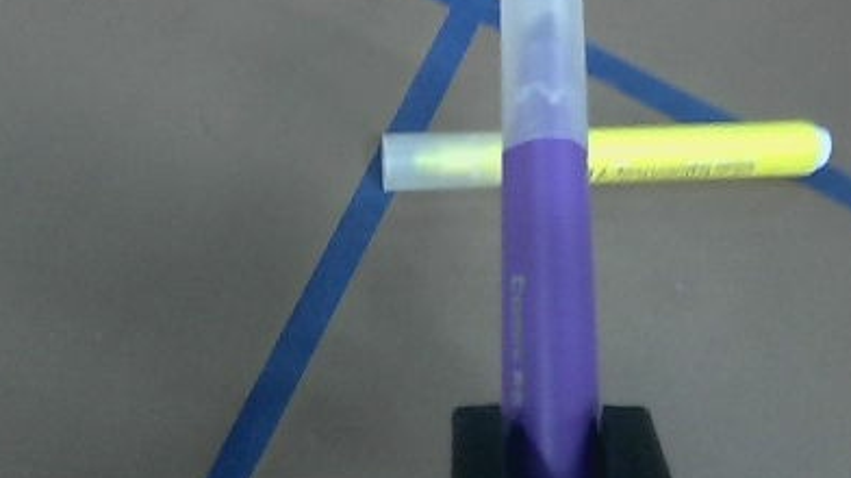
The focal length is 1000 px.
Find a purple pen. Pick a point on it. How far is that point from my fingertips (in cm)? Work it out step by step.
Where the fingertips would meet: at (550, 471), depth ≈ 16.0 cm
Purple pen: at (545, 209), depth ≈ 16.6 cm
Ahead = object depth - fingertip depth = 16.6 - 16.0 = 0.6 cm
Right of the fingertips ≈ 0.0 cm
Down from the fingertips ≈ -4.1 cm
Total distance = √(ahead² + right² + down²) = √(0.6² + 0.0² + (-4.1)²) = 4.1 cm
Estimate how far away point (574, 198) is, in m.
0.17
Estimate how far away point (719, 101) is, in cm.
32.2
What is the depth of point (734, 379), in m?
0.30
